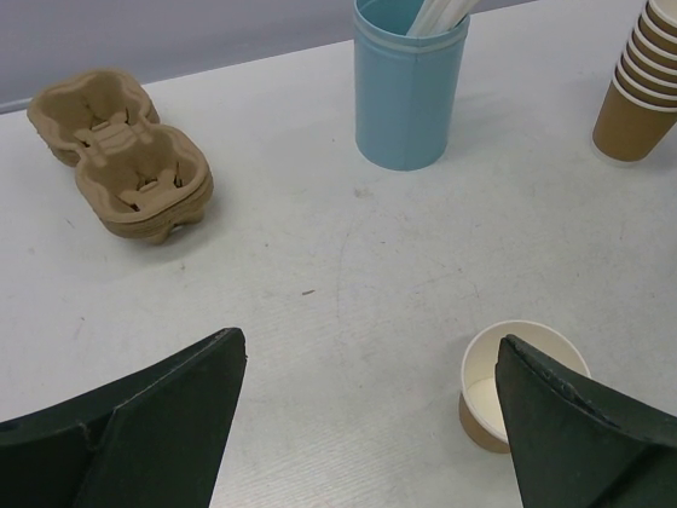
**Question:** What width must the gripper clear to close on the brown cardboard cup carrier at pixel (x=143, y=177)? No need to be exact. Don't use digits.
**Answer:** Nine centimetres

